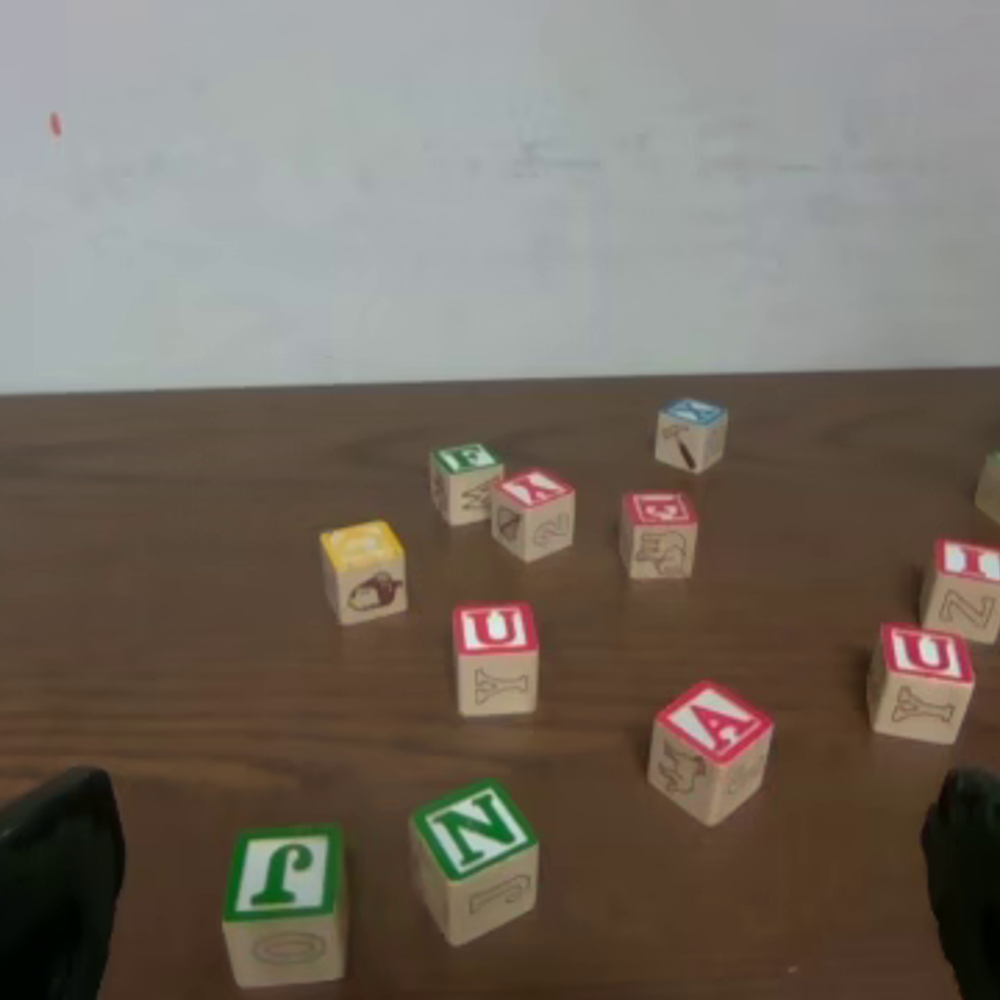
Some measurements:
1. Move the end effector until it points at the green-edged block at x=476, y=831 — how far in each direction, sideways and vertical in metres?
0.012 m to the left / 0.131 m down
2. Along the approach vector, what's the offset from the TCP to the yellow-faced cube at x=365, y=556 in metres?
0.268 m
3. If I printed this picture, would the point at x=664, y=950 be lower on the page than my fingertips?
yes
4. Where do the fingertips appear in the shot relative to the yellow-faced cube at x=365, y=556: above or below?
below
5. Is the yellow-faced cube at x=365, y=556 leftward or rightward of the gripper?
left
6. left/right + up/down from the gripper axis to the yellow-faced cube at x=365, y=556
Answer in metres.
0.065 m to the left / 0.120 m down
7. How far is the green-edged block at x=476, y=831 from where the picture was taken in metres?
0.265 m
